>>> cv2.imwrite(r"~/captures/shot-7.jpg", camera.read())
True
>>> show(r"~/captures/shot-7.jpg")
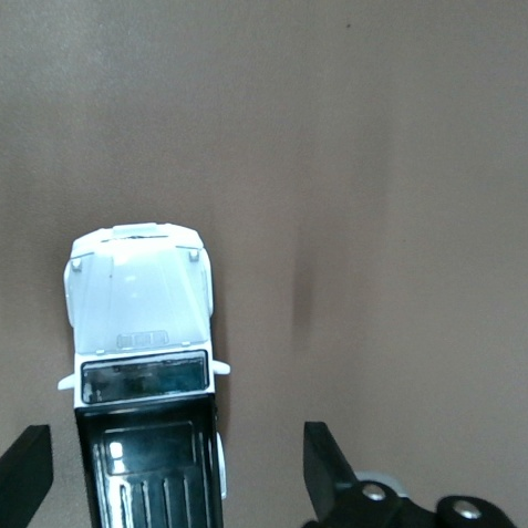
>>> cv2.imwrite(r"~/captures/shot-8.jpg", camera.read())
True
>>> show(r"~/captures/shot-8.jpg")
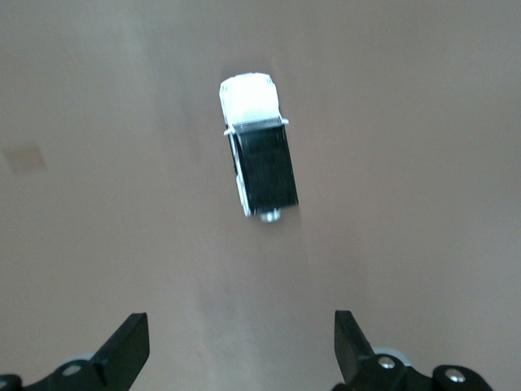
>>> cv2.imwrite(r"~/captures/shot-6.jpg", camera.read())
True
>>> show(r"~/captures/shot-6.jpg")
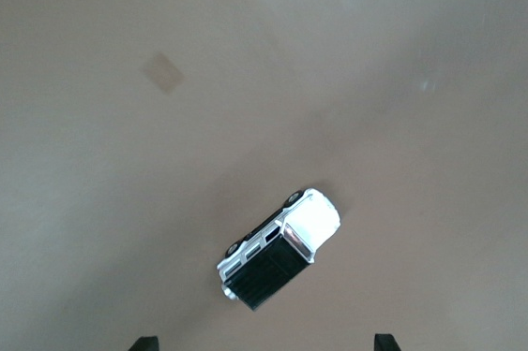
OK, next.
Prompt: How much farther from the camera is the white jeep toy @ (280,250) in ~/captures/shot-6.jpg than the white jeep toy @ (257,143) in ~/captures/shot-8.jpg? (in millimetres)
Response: 71

